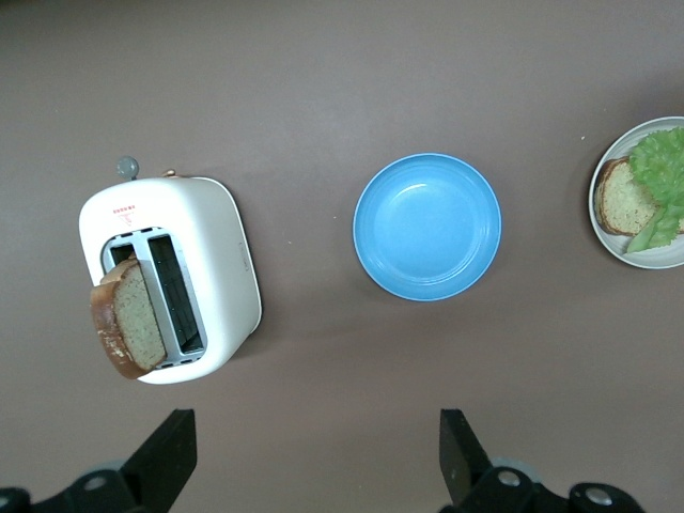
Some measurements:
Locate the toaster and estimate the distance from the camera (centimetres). 214,257, 45 cm
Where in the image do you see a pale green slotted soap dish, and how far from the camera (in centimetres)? I can't find the pale green slotted soap dish in this picture.
